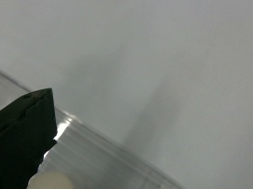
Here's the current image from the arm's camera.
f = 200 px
Prompt: What's the range from the camera to the pale blue mat at column 181, row 47 (millimeters)?
Response: 249 mm

Prompt: Which of these two is further from the camera: the spot at column 247, row 73, the spot at column 71, row 181?
Response: the spot at column 247, row 73

Prompt: Camera-wise, the spot at column 150, row 132 or the spot at column 237, row 44, which is closer?
Response: the spot at column 150, row 132

